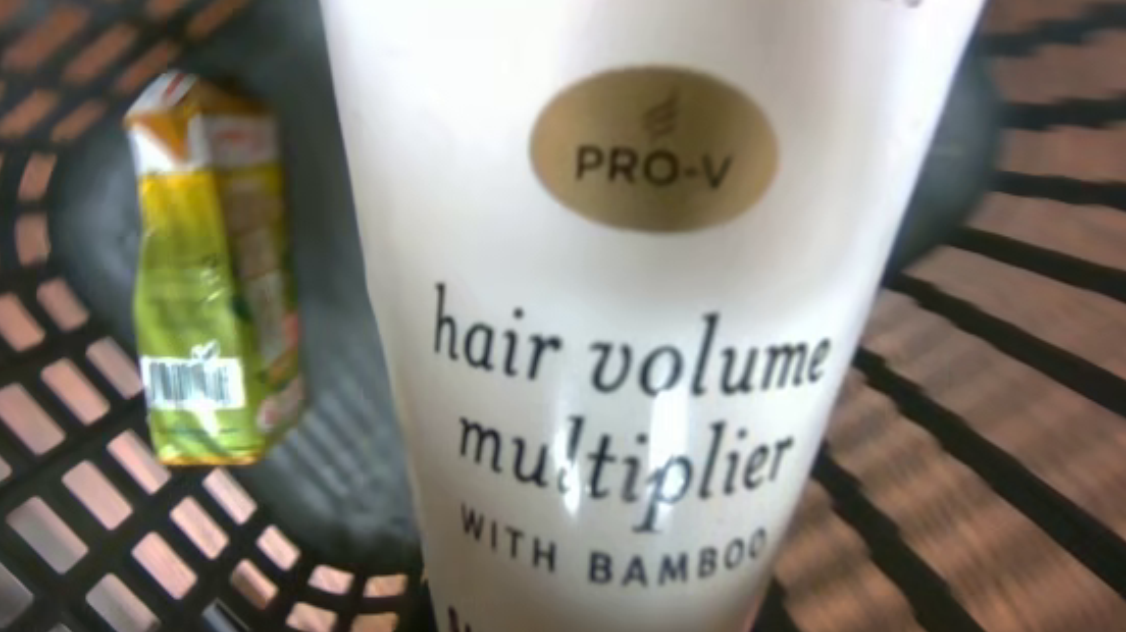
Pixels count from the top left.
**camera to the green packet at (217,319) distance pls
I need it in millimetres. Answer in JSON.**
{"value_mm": 235}

